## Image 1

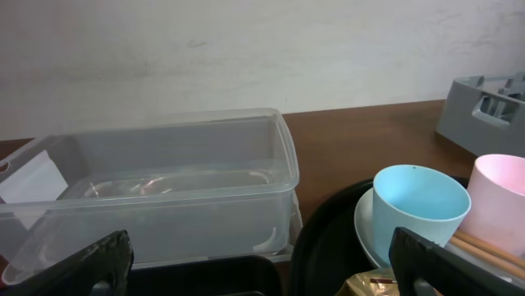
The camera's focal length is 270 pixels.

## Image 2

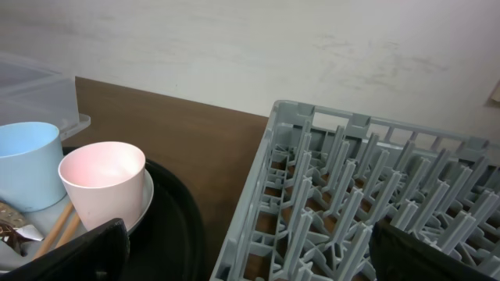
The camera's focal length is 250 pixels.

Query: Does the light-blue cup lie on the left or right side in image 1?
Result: right
